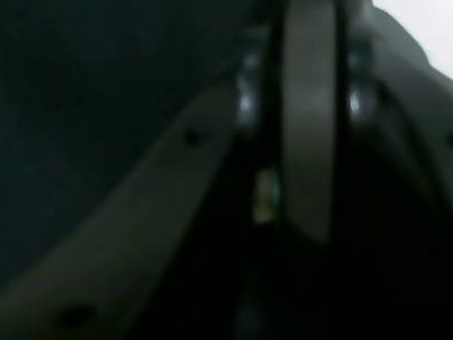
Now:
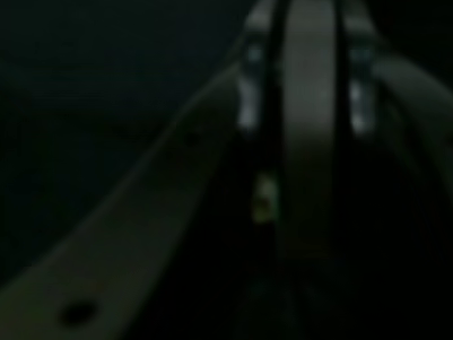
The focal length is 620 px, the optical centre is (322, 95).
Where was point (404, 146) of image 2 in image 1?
on the gripper
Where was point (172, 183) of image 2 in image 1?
on the gripper
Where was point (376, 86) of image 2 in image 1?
on the gripper
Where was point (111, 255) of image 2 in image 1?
on the gripper
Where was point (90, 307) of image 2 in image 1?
on the gripper
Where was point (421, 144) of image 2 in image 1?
on the gripper
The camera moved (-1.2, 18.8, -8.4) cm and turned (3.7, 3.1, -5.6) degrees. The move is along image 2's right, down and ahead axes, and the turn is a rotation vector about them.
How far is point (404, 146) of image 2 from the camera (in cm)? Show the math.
In image 1: it moves with the camera, so can't triangulate
Depth: about 8.9 cm
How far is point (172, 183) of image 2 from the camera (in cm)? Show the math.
In image 1: it moves with the camera, so can't triangulate
Depth: about 7.7 cm
